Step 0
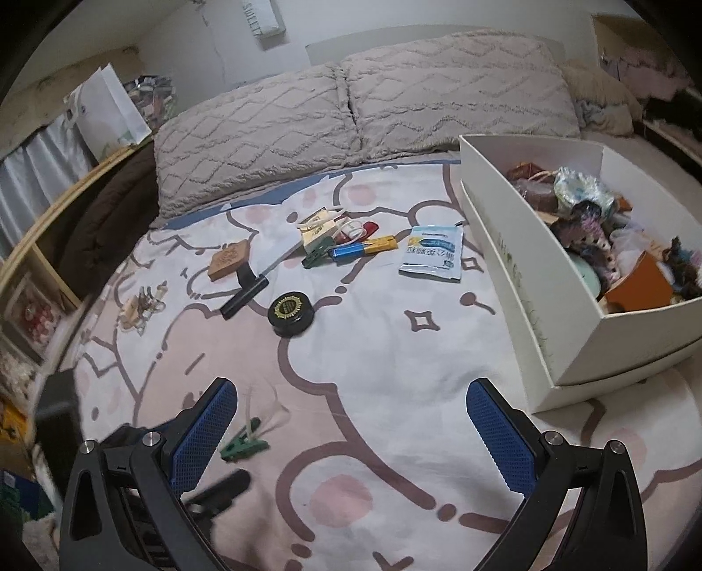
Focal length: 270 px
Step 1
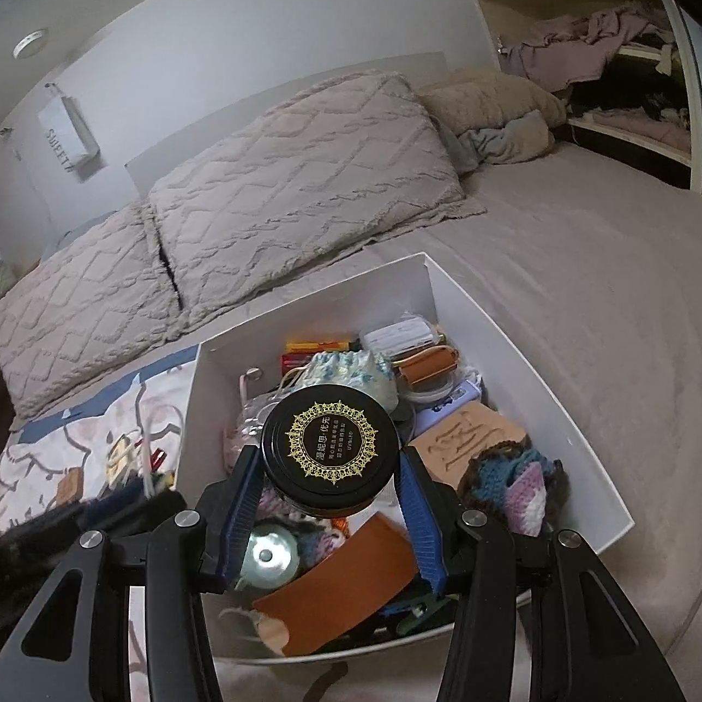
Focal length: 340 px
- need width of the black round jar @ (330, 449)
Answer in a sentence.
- It measures about 0.047 meters.
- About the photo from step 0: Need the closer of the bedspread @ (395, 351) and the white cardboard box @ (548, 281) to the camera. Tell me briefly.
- the white cardboard box
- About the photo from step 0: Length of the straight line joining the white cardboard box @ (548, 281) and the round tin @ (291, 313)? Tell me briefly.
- Approximately 0.232 meters.
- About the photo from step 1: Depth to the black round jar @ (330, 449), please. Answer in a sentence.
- The depth is 0.111 meters.
